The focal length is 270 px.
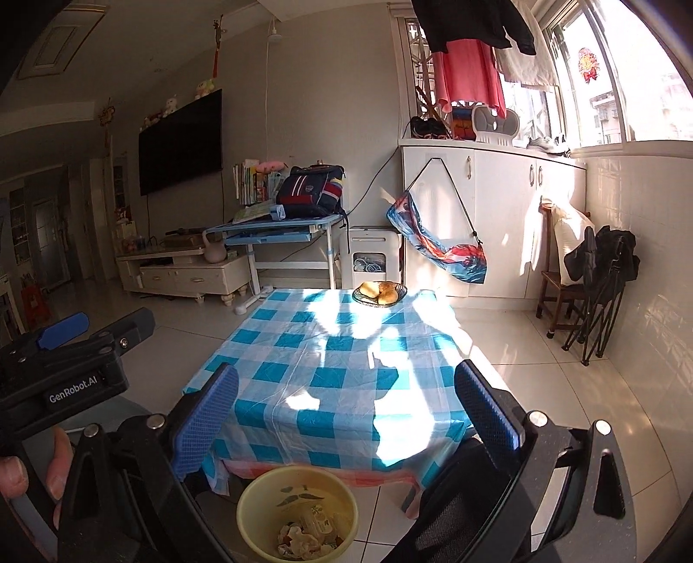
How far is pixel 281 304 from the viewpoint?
72.4cm

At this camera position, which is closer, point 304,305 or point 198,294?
point 304,305

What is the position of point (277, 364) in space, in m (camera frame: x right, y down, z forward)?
(-0.130, 0.140, 0.476)

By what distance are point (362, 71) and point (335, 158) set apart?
0.663m

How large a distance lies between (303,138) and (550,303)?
6.290 ft

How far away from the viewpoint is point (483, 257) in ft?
4.331

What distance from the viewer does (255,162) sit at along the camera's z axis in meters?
1.643

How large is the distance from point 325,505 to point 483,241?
4.687 feet

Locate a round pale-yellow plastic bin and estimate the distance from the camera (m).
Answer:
(295, 510), 0.466 m

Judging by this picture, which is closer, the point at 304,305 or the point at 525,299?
the point at 304,305

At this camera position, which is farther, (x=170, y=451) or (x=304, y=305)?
(x=304, y=305)

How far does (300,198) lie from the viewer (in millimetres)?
1277

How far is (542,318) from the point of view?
4.287 ft

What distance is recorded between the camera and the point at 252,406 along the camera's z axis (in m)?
0.368

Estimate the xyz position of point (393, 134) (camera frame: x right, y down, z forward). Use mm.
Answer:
(294, -977, 1445)

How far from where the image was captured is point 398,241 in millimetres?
1465

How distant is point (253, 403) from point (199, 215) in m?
2.123

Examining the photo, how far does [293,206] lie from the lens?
129.6cm
